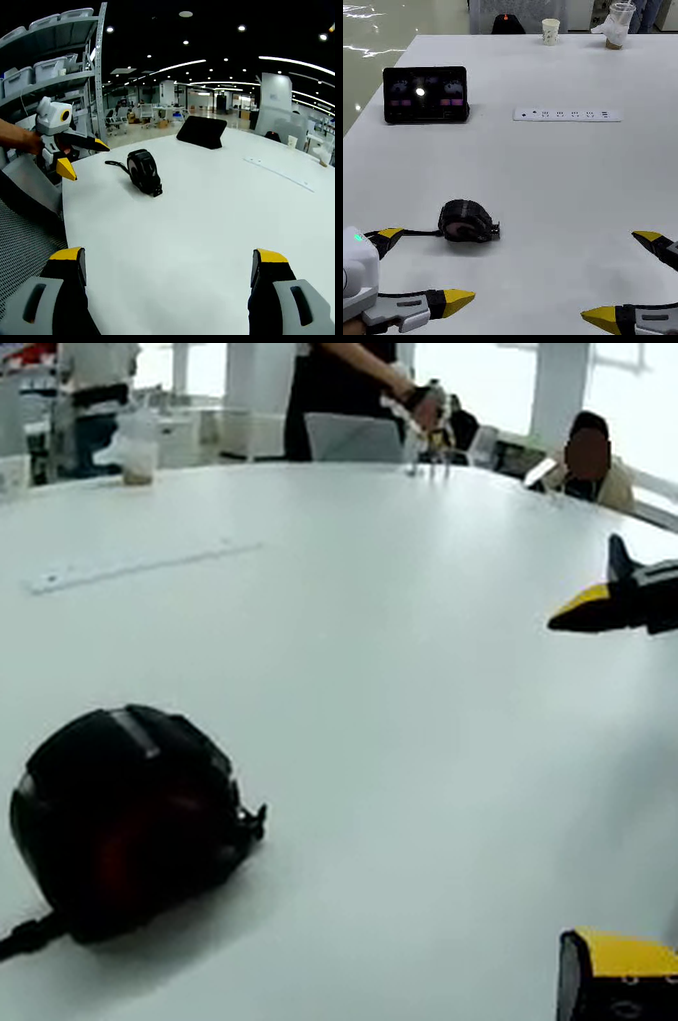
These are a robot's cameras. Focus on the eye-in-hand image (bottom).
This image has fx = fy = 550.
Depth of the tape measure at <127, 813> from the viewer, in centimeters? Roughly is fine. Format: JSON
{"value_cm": 16}
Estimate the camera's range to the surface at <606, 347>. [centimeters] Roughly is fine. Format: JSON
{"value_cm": 422}
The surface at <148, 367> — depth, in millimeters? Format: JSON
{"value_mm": 5773}
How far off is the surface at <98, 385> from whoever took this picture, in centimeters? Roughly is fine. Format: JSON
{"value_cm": 242}
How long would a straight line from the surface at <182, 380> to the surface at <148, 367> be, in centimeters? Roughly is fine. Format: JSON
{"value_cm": 49}
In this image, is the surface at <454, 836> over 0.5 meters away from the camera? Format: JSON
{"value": false}
